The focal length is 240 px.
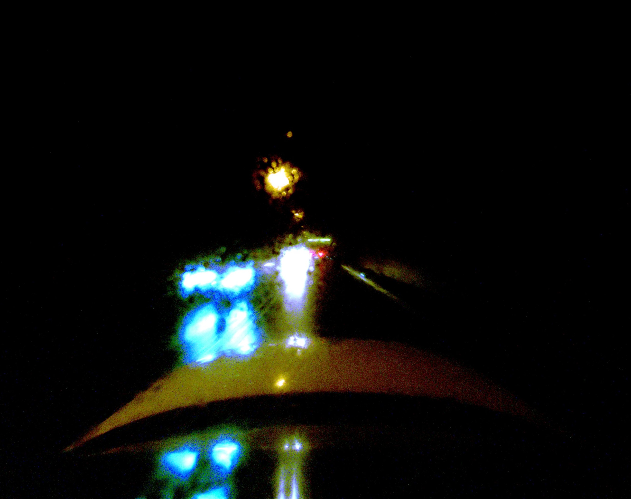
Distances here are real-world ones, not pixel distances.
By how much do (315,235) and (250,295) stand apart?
2660 inches

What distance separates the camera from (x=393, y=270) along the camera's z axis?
11.2m

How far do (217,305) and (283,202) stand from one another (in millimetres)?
9915

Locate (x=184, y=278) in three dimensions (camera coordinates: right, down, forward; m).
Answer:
(-6.61, 1.45, 11.54)

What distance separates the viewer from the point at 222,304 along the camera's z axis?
9493 mm

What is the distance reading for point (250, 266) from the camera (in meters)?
10.0

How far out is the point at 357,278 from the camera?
1227 centimetres

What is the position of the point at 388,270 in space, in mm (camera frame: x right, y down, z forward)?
(3538, 1123, 12218)

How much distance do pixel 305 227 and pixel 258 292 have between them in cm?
6732

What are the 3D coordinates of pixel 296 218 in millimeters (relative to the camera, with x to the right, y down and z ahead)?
(-2377, -3061, 24434)

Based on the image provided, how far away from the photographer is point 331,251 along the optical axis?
77.1 metres

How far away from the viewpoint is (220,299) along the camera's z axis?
9508 millimetres

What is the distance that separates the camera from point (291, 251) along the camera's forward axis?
35381 mm

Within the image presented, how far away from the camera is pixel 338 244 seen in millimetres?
77108

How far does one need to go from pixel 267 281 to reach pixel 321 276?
221ft

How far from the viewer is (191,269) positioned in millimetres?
12338
